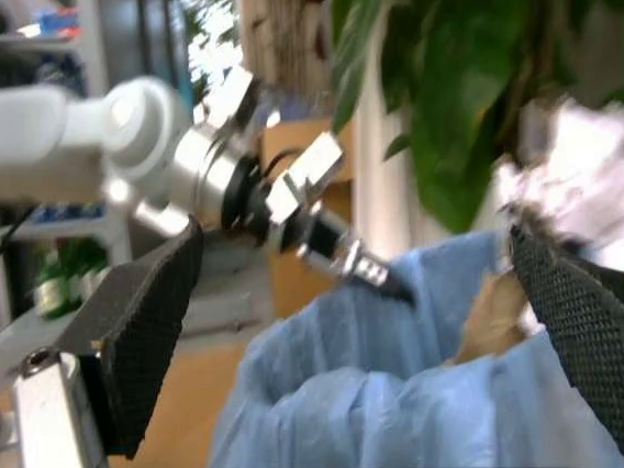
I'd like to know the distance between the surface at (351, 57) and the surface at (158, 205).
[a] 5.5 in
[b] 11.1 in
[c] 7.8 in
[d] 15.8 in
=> d
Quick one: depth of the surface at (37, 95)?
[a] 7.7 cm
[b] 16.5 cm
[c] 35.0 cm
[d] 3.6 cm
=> c
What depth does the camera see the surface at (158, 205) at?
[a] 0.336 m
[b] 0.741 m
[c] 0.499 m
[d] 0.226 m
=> a
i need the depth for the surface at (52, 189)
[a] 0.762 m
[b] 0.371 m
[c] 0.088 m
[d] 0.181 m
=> b
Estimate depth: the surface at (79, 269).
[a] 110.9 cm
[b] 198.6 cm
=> a
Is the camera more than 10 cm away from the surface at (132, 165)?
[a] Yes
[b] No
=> a
